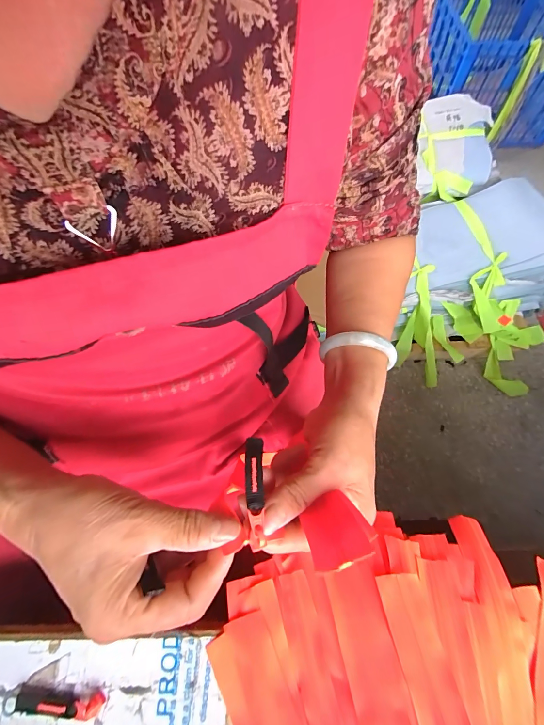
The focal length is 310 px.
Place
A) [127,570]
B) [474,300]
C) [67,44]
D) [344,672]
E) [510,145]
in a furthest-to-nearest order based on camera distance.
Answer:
[510,145] → [474,300] → [344,672] → [127,570] → [67,44]

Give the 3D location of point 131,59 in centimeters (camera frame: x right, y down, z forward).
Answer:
(-6.0, -12.9, 13.2)

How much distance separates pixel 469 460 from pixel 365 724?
100.6 centimetres

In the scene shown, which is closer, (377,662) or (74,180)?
(74,180)

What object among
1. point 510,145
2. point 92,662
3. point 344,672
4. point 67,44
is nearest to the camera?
point 67,44

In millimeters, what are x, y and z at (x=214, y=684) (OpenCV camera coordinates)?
(-45, 251, 243)

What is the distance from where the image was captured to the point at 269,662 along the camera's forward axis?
0.24 metres

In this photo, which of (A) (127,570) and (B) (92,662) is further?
(B) (92,662)

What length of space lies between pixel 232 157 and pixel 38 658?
39.6 cm

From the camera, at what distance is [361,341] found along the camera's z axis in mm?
268

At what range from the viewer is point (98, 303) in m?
0.15

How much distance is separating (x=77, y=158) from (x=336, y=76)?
0.13 meters

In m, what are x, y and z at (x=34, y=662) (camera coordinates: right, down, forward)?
(-0.191, 0.241, 0.250)

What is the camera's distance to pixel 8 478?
0.609 feet

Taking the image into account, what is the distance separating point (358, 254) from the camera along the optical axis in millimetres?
310

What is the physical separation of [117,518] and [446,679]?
9.82 inches

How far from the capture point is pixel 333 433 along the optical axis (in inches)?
8.17

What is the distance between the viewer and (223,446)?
0.33m

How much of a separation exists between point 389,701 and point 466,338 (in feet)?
3.58

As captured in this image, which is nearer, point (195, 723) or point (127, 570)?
point (127, 570)

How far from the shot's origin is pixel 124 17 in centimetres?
12.2

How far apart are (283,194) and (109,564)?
0.23 m

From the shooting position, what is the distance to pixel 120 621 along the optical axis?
0.523 feet
